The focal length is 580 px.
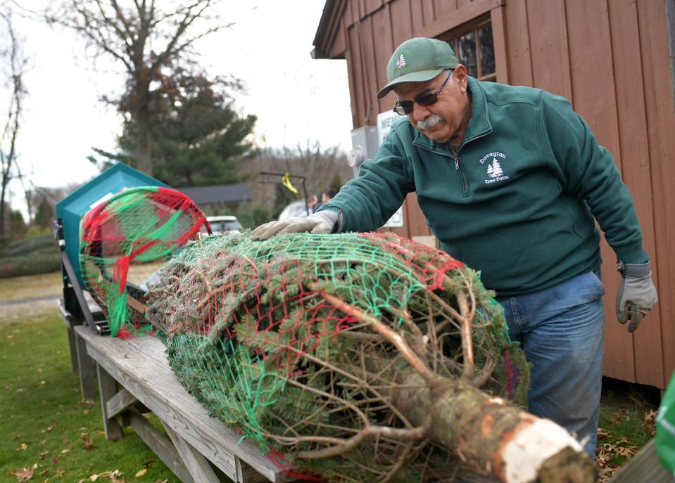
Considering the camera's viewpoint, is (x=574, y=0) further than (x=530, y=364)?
Yes

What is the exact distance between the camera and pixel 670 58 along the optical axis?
3.77 metres

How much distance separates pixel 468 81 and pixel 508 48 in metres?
2.92

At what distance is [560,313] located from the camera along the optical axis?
2402mm

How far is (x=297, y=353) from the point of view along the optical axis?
179 cm

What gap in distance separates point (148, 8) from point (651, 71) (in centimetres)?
2065

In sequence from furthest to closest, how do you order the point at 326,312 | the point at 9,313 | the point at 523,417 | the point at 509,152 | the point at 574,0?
the point at 9,313
the point at 574,0
the point at 509,152
the point at 326,312
the point at 523,417

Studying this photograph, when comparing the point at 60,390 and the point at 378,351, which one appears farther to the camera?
the point at 60,390

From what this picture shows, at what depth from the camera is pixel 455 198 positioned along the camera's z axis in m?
2.46

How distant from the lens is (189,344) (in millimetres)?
2428

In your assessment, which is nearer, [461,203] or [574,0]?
[461,203]

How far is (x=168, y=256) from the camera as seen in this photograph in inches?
196

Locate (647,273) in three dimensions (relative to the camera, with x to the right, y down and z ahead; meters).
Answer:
(1.33, 0.14, 2.48)

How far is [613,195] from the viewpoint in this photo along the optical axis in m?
2.41

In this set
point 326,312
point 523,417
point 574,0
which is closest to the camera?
point 523,417

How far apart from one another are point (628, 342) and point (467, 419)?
363 cm

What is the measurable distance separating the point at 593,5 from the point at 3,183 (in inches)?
1207

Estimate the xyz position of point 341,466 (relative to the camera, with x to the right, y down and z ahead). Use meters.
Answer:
(0.01, 0.70, 1.80)

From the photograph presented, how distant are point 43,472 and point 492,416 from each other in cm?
423

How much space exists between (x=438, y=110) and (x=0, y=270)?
85.3ft

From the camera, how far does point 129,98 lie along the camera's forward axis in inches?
880

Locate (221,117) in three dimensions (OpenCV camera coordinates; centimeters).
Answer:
(-682, -727, 3381)

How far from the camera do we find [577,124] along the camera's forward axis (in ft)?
7.83
